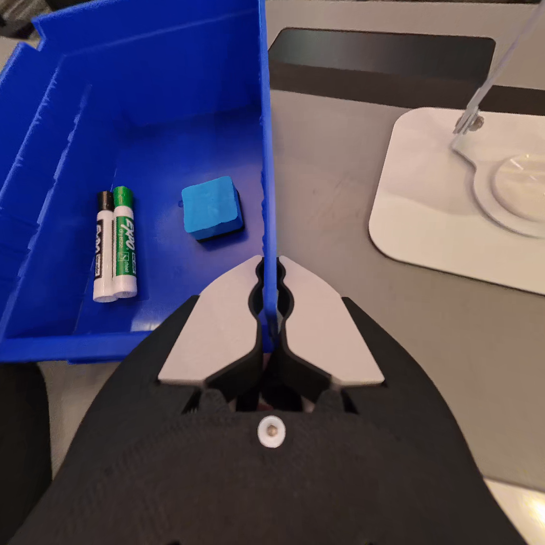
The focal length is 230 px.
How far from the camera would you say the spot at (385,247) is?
About 189 millimeters
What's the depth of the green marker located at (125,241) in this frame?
About 213 millimeters
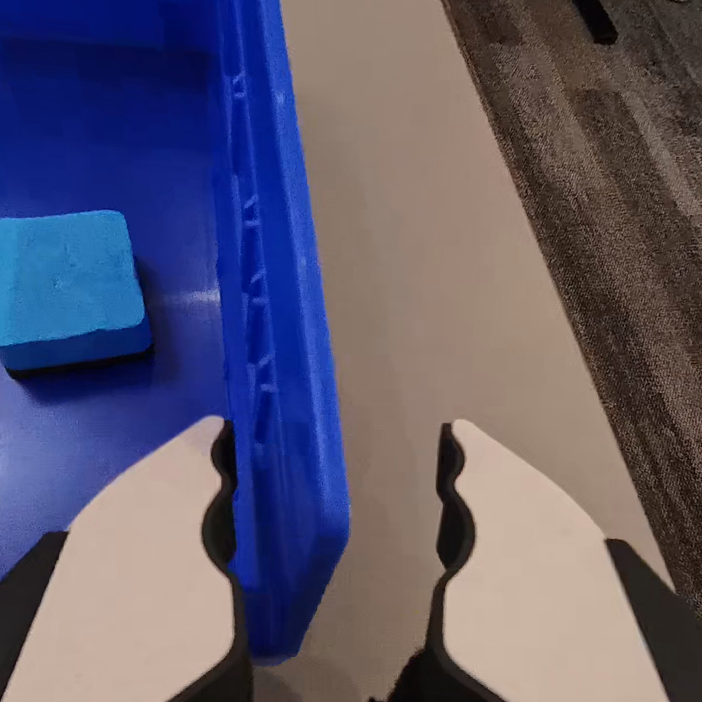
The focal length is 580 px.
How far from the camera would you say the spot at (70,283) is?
About 195 millimeters
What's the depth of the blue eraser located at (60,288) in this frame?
About 194 millimeters
